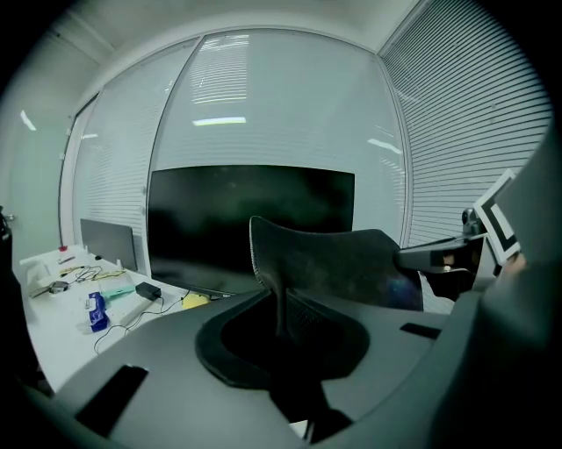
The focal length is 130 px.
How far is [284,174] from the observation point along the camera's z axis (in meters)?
0.306

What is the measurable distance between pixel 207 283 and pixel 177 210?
0.222 metres

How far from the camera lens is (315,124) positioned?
0.471 meters

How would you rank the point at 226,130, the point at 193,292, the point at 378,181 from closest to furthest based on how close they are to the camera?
1. the point at 193,292
2. the point at 226,130
3. the point at 378,181

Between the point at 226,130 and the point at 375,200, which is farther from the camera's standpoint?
the point at 375,200

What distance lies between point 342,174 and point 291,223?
7.04 inches

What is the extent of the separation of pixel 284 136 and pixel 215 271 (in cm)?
53.9

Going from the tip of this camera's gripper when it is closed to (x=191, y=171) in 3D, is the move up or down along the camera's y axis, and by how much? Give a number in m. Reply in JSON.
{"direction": "up", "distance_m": 0.202}

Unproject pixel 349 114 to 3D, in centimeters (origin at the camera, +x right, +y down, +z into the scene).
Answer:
(32.7, -52.3, 47.0)

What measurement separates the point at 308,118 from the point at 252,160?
0.307 meters

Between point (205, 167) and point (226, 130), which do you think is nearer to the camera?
point (205, 167)

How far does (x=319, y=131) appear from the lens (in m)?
0.475

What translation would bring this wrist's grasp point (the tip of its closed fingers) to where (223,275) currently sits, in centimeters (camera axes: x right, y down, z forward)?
(-15.5, 8.0, 21.1)

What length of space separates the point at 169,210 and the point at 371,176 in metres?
0.780

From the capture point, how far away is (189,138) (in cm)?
44.9

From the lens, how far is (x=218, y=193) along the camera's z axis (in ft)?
1.020

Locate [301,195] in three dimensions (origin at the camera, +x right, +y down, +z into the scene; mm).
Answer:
(53, -72, 308)

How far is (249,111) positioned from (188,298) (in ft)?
2.427

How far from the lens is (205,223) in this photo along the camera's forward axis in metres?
0.315

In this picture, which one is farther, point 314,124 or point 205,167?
point 314,124

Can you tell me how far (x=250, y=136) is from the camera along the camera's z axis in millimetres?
465

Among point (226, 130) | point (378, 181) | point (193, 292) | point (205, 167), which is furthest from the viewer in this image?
point (378, 181)

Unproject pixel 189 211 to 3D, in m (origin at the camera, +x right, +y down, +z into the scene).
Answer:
(-0.242, -0.037, 0.315)

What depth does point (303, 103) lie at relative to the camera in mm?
457

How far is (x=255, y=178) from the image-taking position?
30.8 cm

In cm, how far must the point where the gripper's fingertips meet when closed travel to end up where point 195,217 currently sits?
31.7

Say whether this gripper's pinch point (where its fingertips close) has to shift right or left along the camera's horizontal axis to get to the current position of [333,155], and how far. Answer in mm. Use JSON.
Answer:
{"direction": "right", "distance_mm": 215}
